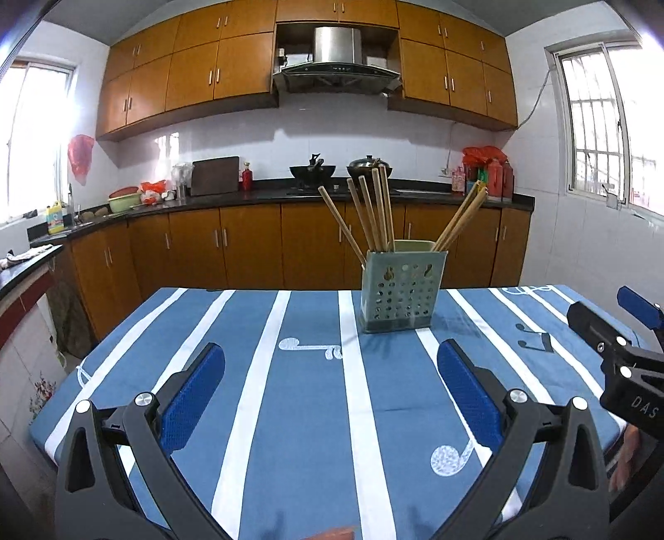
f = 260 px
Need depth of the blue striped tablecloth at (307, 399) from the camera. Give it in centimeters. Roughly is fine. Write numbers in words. twenty-eight centimetres
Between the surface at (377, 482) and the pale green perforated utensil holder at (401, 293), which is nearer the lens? the surface at (377, 482)
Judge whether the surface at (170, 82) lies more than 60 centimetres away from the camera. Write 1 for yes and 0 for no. 1
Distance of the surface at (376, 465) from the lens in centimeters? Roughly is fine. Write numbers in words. twenty centimetres
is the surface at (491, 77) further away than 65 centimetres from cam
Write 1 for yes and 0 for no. 1
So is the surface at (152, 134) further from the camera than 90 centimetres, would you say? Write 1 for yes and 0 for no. 1
